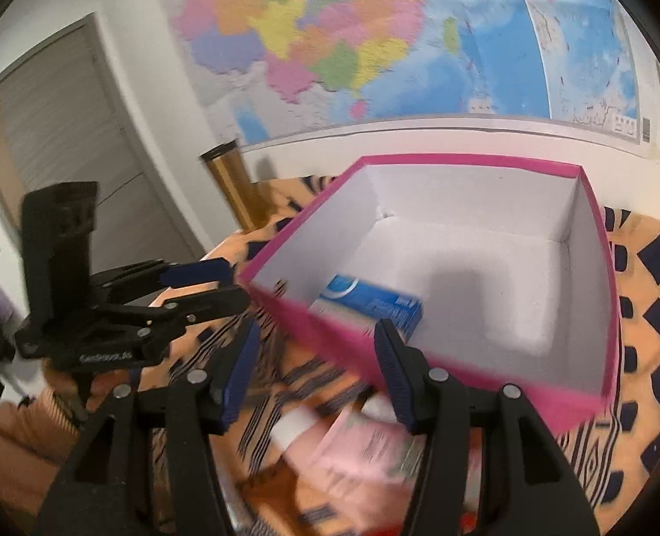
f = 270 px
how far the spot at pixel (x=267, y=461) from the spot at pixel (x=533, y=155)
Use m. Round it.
I'd say 0.43 m.
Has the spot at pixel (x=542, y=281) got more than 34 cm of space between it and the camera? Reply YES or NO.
NO
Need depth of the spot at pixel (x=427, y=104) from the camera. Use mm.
It's roughly 274 mm from the lens.
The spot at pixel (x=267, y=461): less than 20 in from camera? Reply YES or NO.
YES
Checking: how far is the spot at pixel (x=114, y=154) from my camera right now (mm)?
About 914 mm.
